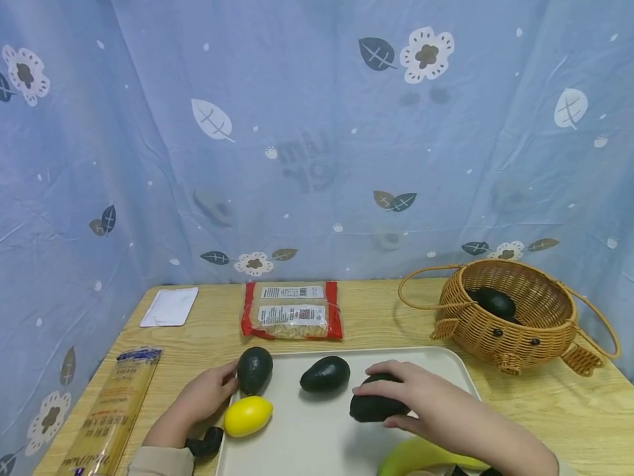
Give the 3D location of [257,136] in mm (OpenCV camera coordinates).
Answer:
(-104, -197, 543)

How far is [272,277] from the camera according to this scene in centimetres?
78.6

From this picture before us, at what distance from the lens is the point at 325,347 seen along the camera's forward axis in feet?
2.082

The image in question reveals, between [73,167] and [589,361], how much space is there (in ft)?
3.040

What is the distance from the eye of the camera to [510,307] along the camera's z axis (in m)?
0.634

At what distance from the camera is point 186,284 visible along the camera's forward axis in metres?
0.792

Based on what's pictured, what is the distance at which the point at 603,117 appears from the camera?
21.39 inches

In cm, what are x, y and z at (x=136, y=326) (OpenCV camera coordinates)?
(-39.4, 21.5, 68.0)

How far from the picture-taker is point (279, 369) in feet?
1.879

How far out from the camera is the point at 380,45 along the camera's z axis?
0.460m

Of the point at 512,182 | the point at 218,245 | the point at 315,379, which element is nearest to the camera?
the point at 315,379

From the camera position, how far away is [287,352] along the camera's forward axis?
61.3cm

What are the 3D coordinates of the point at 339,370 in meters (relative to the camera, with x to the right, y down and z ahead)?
(0.039, 0.254, 0.531)

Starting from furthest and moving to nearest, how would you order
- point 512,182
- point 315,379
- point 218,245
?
1. point 218,245
2. point 512,182
3. point 315,379

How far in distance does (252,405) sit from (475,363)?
1.375ft

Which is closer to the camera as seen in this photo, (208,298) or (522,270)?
(522,270)

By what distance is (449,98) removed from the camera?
50.8 cm

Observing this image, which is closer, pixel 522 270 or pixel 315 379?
pixel 315 379

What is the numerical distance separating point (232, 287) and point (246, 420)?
14.66 inches

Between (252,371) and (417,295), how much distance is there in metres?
0.411

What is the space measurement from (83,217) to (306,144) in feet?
1.360

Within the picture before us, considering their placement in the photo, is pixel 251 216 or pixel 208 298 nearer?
pixel 251 216

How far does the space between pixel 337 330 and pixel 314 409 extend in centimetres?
17.0
